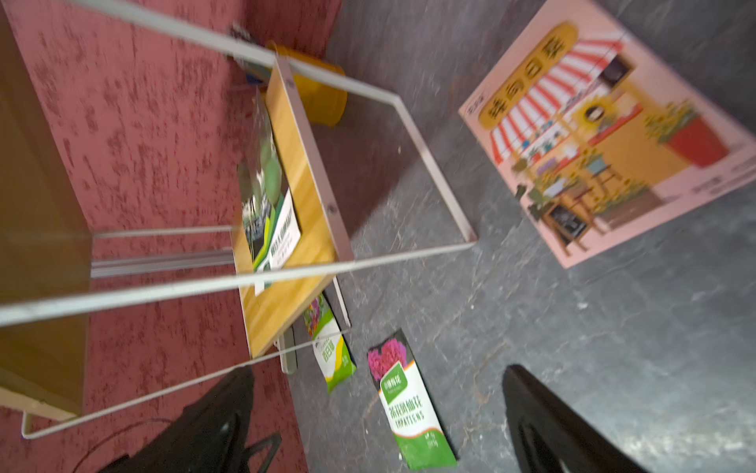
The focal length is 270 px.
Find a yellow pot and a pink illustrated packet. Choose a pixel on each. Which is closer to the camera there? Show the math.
Yellow pot: at (323, 103), depth ≈ 42.6 cm
Pink illustrated packet: at (613, 135), depth ≈ 18.4 cm
Compare the depths: 18.4 < 42.6
Answer: pink illustrated packet
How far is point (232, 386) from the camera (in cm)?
8.4
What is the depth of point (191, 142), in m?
0.561
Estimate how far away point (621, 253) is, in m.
0.186
